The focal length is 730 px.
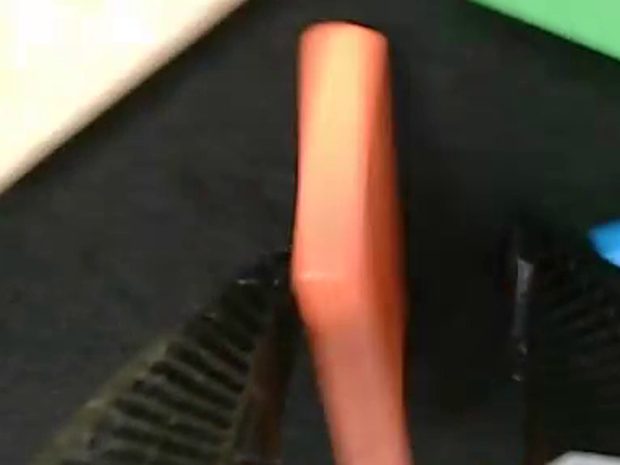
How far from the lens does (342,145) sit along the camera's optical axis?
0.090 meters

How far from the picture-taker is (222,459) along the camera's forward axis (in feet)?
0.287

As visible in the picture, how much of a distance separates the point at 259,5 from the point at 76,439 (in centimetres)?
5.8

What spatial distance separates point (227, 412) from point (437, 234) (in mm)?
43

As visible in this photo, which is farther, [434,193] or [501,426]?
[501,426]

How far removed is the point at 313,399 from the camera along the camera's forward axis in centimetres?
13.5

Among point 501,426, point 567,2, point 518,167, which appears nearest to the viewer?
point 567,2

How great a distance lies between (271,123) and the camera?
0.108m

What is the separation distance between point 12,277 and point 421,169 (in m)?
0.069

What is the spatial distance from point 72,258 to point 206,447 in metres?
0.048

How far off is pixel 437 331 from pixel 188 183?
4.8cm

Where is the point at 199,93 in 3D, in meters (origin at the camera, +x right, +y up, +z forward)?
(-0.016, 0.020, 0.106)

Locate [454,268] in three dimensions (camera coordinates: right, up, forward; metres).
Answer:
(0.023, -0.006, 0.119)

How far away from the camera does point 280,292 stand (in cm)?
11.0

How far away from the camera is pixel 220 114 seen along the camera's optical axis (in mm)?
107

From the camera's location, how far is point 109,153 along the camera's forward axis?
0.112 meters

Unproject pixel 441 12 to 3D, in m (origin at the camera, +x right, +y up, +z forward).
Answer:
(0.018, 0.030, 0.097)

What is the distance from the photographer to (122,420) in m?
0.091

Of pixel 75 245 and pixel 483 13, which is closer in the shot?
pixel 483 13

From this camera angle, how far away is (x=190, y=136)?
0.360 feet

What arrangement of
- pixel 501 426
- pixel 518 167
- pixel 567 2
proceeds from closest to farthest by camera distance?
pixel 567 2 → pixel 518 167 → pixel 501 426

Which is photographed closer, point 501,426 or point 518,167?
point 518,167

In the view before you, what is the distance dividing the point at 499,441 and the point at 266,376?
2.33 inches
